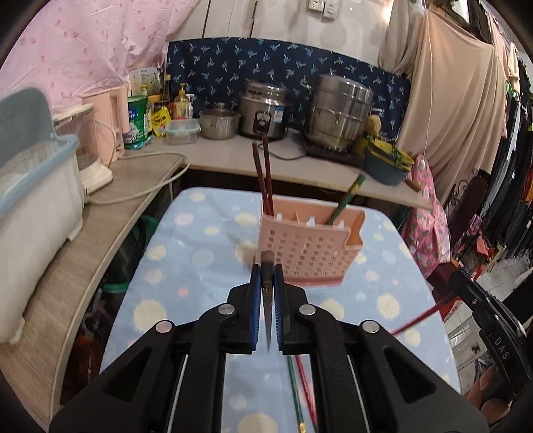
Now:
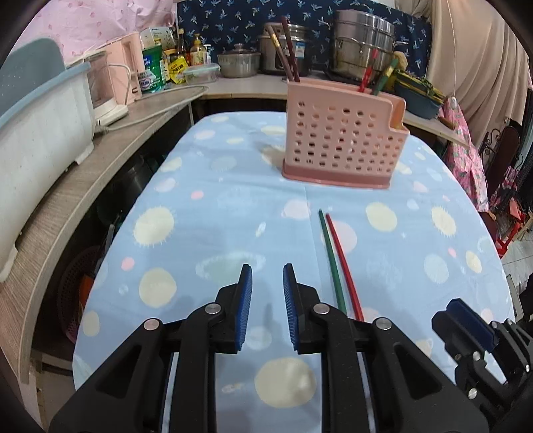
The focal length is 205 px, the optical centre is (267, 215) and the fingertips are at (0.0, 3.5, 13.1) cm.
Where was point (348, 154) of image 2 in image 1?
[308, 266]
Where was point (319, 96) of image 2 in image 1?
[287, 228]
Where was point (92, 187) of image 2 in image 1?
[93, 279]
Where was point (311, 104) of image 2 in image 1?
[280, 233]
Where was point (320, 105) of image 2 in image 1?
[287, 234]
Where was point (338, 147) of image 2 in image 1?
[300, 262]
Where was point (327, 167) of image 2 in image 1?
[289, 274]
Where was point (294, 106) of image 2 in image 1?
[266, 233]
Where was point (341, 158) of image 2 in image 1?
[301, 269]
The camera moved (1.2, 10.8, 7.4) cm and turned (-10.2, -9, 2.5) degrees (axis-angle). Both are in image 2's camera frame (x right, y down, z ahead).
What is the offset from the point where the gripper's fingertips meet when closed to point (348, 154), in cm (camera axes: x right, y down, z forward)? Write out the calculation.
Match in image 1: (308, 266)
Lens distortion: too large to triangulate
Estimated depth ≈ 26.2 cm
Right of the camera ≈ 11.4 cm
Down from the camera ≈ -8.6 cm
Offset = (right, down, depth) - fingertips = (11.4, -8.6, 26.2) - (0.0, 3.5, 13.1) = (11.4, -12.1, 13.1) cm
Is that point where the fingertips would close? no
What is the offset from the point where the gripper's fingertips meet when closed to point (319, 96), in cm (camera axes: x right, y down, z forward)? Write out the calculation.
Match in image 1: (287, 228)
Lens distortion: too large to triangulate
Estimated depth ≈ 21.0 cm
Right of the camera ≈ 6.2 cm
Down from the camera ≈ -14.4 cm
Offset = (right, down, depth) - fingertips = (6.2, -14.4, 21.0) - (0.0, 3.5, 13.1) = (6.2, -17.9, 7.9) cm
Is that point where the fingertips would close? no
